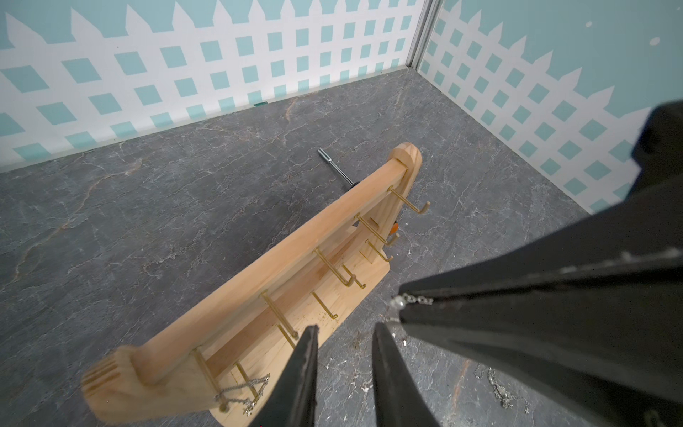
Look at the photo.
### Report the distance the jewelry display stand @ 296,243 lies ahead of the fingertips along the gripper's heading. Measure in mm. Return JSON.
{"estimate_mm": 63}

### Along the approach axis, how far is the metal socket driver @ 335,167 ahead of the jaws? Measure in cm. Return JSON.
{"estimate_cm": 35.3}

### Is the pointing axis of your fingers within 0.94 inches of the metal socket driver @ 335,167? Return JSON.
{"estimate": false}

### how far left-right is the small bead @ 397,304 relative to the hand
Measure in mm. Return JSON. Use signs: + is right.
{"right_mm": 20}

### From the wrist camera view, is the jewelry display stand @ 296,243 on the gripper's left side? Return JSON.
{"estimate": true}

